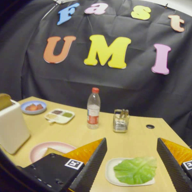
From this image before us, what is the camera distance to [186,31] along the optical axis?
0.511 m

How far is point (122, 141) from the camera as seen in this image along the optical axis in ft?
1.374

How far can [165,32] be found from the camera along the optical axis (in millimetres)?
608

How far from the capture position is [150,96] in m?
0.777

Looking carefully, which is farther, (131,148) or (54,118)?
(54,118)

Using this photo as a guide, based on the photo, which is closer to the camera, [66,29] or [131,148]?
[131,148]

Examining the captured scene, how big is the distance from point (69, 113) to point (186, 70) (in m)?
0.998

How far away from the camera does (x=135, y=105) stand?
2.694 ft

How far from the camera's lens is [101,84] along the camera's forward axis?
0.840m

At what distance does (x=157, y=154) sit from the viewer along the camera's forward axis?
29.9cm

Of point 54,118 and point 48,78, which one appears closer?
point 54,118

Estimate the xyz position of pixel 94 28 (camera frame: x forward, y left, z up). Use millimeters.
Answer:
(765, 89, 682)

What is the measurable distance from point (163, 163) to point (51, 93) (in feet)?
3.257

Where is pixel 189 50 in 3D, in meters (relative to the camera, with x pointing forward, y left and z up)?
(0.554, -0.780, 0.488)

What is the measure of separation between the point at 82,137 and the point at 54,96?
0.615 m

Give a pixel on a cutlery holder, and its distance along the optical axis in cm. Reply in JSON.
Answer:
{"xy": [121, 120], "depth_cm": 47.3}

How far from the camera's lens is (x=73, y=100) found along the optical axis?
2.973 ft

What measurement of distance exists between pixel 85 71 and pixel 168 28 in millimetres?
897
